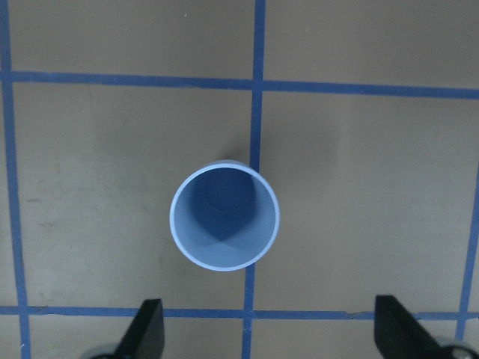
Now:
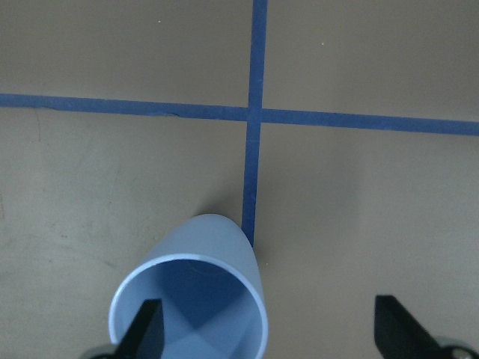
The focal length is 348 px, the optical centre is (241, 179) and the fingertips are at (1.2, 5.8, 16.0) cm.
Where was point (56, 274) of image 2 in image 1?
[101, 219]
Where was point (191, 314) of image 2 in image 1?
[215, 233]
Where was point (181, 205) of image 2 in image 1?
[202, 158]
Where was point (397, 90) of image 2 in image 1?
[362, 64]
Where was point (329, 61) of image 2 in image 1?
[312, 44]
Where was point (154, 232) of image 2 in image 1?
[181, 180]
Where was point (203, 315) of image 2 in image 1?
[225, 233]
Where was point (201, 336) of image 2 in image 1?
[226, 244]
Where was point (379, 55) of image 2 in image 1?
[347, 39]
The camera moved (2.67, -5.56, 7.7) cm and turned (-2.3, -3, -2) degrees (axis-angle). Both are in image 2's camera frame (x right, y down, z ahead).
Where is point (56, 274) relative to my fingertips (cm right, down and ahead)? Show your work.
Same point in image 1: (101, 219)
Lens distortion: small
With the camera's turn undone = (101, 219) rotated by (2.3, 3, 2) degrees = (121, 200)
Shift in y = 200 - 274 = -74 px
Pixels from centre = 200 - 179 = 21 px
Depth = (focal length * move down - pixels from centre * move ahead) / shift = (348 * (-5.56) - 21 * 7.7) / (-74) = (-1934.88 - 161.7) / (-74) = -2096.58 / (-74) = 28.3 cm
Right of the camera = (x - centre x) * depth / focal length = (56 - 241) * 28.3 / 348 = -15.0 cm
Down from the camera = (y - centre y) * depth / focal length = (274 - 179) * 28.3 / 348 = 7.7 cm
Offset = (right, down, depth) - fingertips = (-15.0, 7.7, 28.3) - (1.2, 5.8, 16.0) = (-16.2, 1.9, 12.3) cm
Is that point where the fingertips would close? no
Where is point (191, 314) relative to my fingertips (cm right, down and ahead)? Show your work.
Same point in image 1: (215, 233)
Lens distortion: small
With the camera's turn undone = (215, 233) rotated by (2.3, 3, 2) degrees = (232, 218)
Shift in y = 218 - 314 = -96 px
Pixels from centre = 218 - 179 = 39 px
Depth = (focal length * move down - pixels from centre * move ahead) / shift = (348 * (-5.56) - 39 * 7.7) / (-96) = (-1934.88 - 300.3) / (-96) = -2235.18 / (-96) = 23.3 cm
Right of the camera = (x - centre x) * depth / focal length = (191 - 241) * 23.3 / 348 = -3.3 cm
Down from the camera = (y - centre y) * depth / focal length = (314 - 179) * 23.3 / 348 = 9.0 cm
Offset = (right, down, depth) - fingertips = (-3.3, 9.0, 23.3) - (1.2, 5.8, 16.0) = (-4.5, 3.2, 7.3) cm
Is that point where the fingertips would close? no
